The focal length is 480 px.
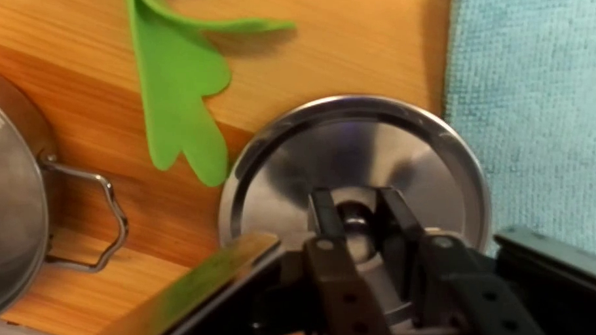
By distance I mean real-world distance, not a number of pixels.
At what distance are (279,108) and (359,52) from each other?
3.4 centimetres

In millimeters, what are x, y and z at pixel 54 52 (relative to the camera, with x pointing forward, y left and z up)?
(164, 84, 40)

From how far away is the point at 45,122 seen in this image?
16.7cm

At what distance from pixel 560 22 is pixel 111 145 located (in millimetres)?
159

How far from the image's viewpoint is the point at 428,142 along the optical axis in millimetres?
171

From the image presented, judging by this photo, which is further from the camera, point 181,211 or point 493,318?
point 181,211

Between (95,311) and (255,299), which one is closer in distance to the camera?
(255,299)

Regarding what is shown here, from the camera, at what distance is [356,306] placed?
0.093 m

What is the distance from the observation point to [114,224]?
185 millimetres

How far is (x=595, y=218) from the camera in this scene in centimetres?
17.8

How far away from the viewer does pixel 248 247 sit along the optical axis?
0.124 metres

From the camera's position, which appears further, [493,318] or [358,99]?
[358,99]

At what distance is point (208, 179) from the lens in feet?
0.557

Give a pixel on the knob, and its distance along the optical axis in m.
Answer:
(355, 214), 0.165 m

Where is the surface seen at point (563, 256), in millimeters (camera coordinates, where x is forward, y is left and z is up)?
(118, -64, -21)

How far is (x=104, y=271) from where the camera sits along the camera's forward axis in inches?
7.50

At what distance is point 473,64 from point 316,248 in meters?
0.087

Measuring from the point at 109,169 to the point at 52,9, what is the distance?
5.8cm

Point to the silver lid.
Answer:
(346,145)
